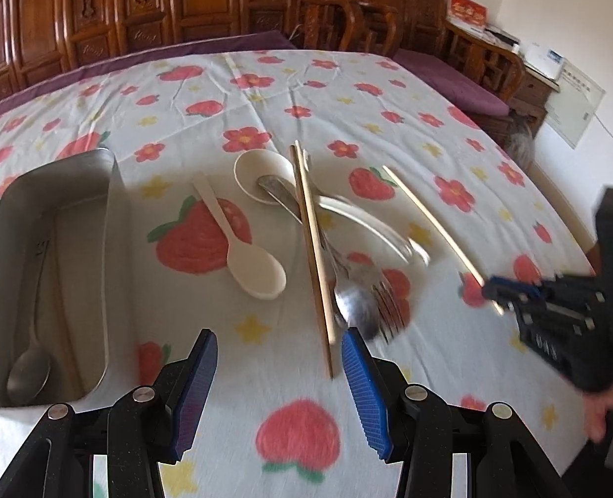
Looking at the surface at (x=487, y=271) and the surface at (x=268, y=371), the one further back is the surface at (x=487, y=271).
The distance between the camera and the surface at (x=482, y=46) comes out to 95.8 cm.
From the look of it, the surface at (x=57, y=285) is 18.0 cm from the camera.
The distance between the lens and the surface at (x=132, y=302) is 18.3 cm.
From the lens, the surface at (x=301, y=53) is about 55.1 cm away.
